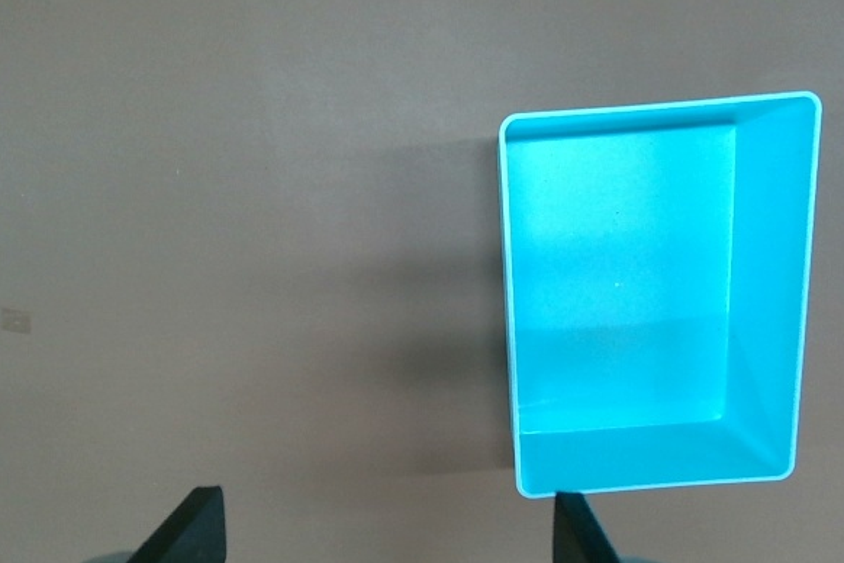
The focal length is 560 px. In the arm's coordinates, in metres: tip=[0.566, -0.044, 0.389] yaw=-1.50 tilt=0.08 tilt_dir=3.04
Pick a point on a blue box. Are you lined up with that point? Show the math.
Blue box: at (654, 460)
Where the gripper would land: (421, 286)
Offset right in the image ≈ 0.215 m
Offset up in the image ≈ -0.156 m
Image right, in the arm's axes = (cos(yaw), sin(yaw)) = (cos(-1.50), sin(-1.50)) = (0.071, -0.997)
Image up, in the arm's axes = (-sin(yaw), cos(yaw)) = (0.997, 0.071)
Move = offset right · image right + offset up · image up = 0.215 · (0.071, -0.997) + (-0.156) · (0.997, 0.071) = (-0.140, -0.225) m
Target = tip + move = (0.566, -0.044) + (-0.140, -0.225) = (0.426, -0.269) m
Length of the move = √((-0.140)² + (-0.225)²) = 0.265 m
Lined up (within 0.02 m)? 0.265 ≥ 0.02, so no
